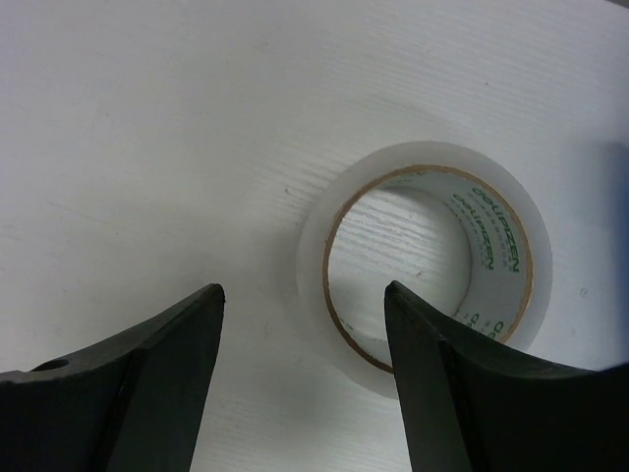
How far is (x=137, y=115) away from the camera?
177 millimetres

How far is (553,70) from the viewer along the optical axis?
0.19m

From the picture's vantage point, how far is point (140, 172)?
178 millimetres

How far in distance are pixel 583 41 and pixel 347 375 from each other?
0.20 metres

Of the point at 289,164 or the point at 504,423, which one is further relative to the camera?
the point at 289,164

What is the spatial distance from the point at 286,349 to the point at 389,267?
0.06m

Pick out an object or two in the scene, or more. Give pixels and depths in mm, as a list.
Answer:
- translucent tape roll [425,158]: 148 mm

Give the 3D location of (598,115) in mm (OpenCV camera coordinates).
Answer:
(143, -63, 196)

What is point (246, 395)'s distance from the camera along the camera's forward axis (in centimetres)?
18.3

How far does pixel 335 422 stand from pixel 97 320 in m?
0.12

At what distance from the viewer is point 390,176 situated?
146 mm

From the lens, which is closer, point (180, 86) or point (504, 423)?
point (504, 423)

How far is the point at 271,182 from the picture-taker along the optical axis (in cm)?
18.3

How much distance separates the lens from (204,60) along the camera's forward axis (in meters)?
0.18

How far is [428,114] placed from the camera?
0.618ft

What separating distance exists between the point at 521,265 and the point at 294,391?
0.379ft

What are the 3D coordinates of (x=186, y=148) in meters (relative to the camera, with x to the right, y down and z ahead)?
(-0.060, -0.041, 0.179)
